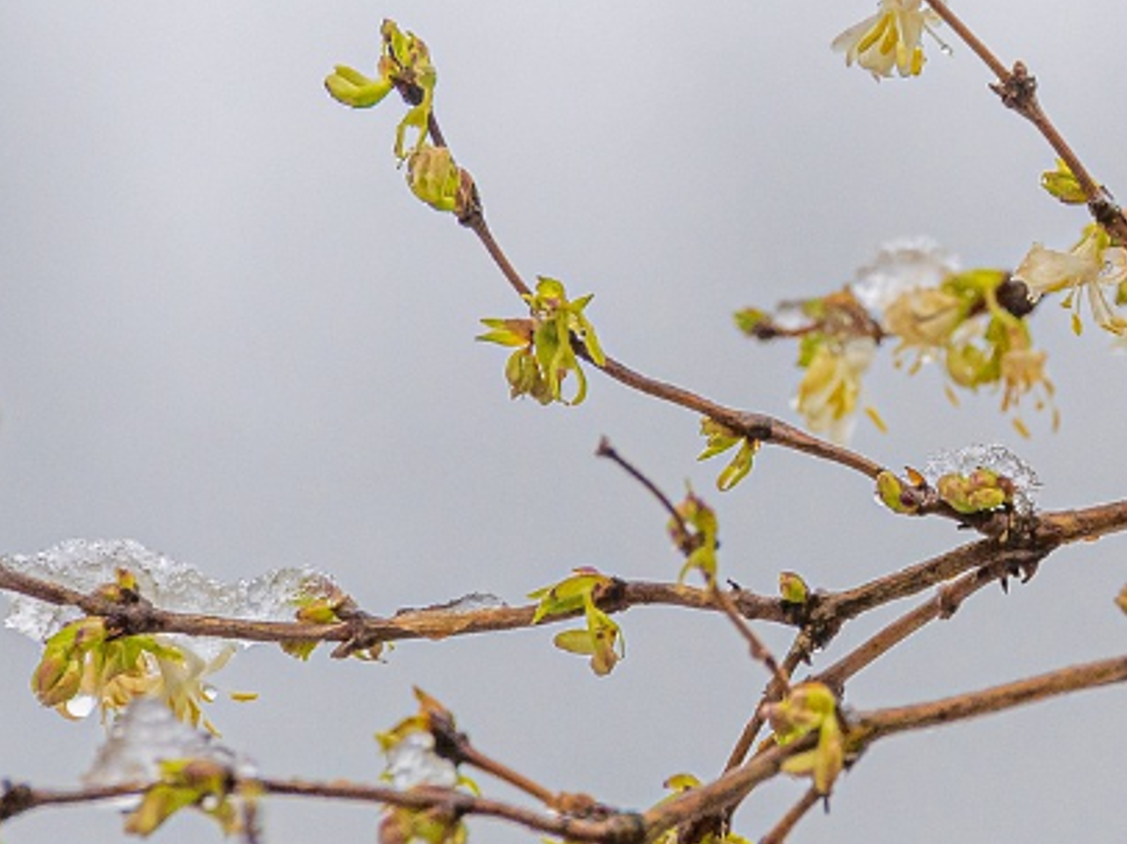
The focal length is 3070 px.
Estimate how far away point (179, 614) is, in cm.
60.9
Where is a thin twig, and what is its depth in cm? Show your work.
Location: (706, 576)
Edges: (606, 440), (786, 695)
Apparent span = √((786 - 606)² + (695 - 440)²) = 312 px
Actual span ≈ 5.4 cm
Distance = focal length × actual span / apparent span = 3070 × 5.4 / 312 = 53.1 cm
